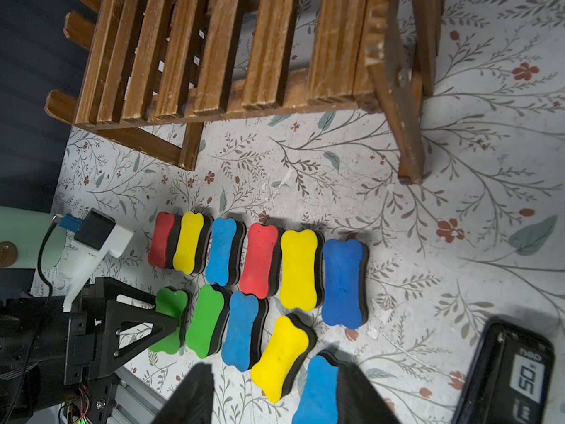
camera to pixel x=138, y=70 distance pls -> ~0.224 m.
From this vantage point, how far off is pixel x=381, y=225? -> ~0.257 m.
Taking 0.2 m as the threshold, is pixel x=235, y=332 beyond it from the camera? -> Yes.
Next, the distance between pixel x=235, y=332 and pixel x=340, y=197. -> ~0.170 m.
